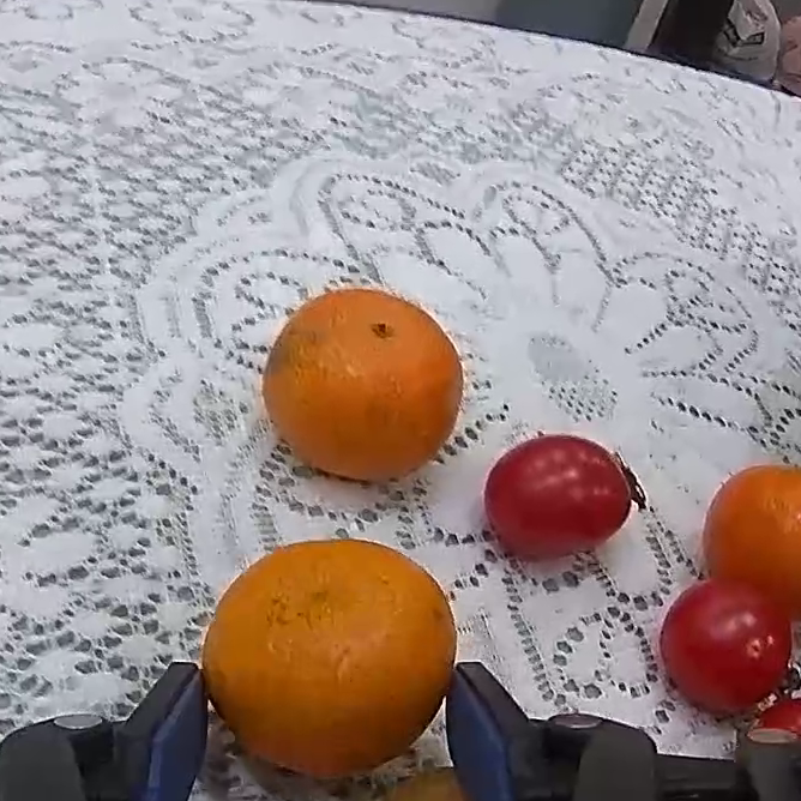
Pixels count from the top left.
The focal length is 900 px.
Edge to edge, the large orange at x=333, y=643 spans 0.04 metres.
The depth of the large orange at x=333, y=643 is 0.14 metres.
